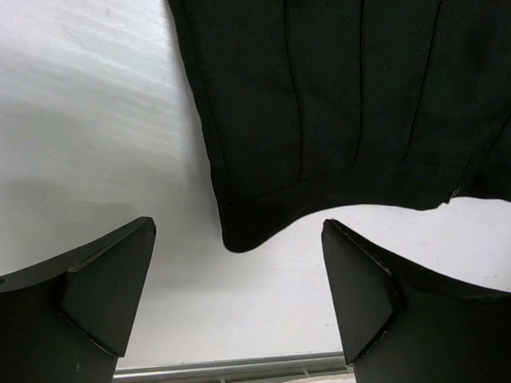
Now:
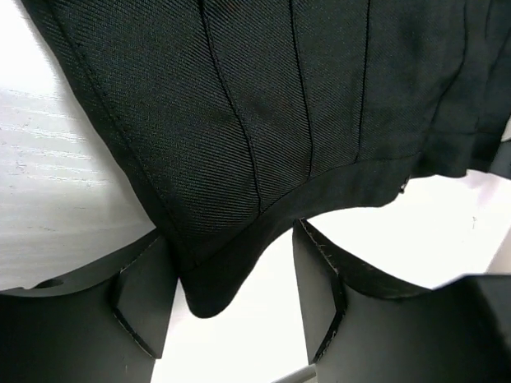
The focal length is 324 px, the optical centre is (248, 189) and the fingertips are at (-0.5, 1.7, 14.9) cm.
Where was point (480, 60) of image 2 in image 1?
out of view
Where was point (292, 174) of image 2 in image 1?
[337, 156]
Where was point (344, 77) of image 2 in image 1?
[402, 78]
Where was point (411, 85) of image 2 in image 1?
[469, 96]
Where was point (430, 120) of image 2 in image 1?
[490, 137]
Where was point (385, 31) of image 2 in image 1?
[449, 42]
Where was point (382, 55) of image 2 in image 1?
[443, 63]
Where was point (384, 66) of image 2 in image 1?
[444, 74]
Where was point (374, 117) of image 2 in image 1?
[428, 121]
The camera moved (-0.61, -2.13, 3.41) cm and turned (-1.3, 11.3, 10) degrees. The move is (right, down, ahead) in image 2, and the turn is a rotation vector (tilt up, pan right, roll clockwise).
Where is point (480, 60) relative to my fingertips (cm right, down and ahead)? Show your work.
Match in image 1: out of view, so can't triangulate
Estimated depth ~ 21.4 cm
Right of the camera ~ 15.6 cm
Down from the camera ~ -8.7 cm
From the fingertips = (right, down, depth) - fingertips = (15.6, -8.7, 21.4) - (-0.5, 1.7, 14.9) = (16.1, -10.4, 6.5) cm
If I closed now, would that point be between the fingertips? no
